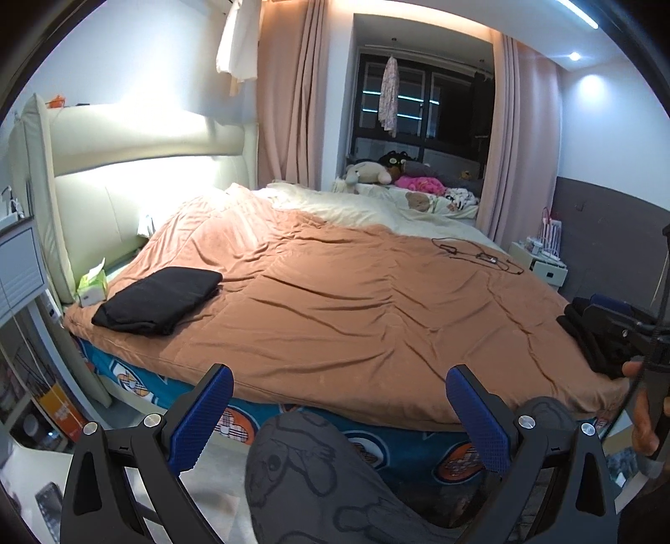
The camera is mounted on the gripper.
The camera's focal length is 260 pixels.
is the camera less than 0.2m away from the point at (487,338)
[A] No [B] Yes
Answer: A
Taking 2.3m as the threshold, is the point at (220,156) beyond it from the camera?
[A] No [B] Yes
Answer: A
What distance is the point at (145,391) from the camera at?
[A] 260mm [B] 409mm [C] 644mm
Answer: B
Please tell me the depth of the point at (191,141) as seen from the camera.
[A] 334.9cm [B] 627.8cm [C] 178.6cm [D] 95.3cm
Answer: D
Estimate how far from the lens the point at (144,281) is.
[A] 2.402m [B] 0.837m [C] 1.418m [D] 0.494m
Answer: D
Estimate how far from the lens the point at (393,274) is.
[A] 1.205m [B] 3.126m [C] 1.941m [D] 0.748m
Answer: D
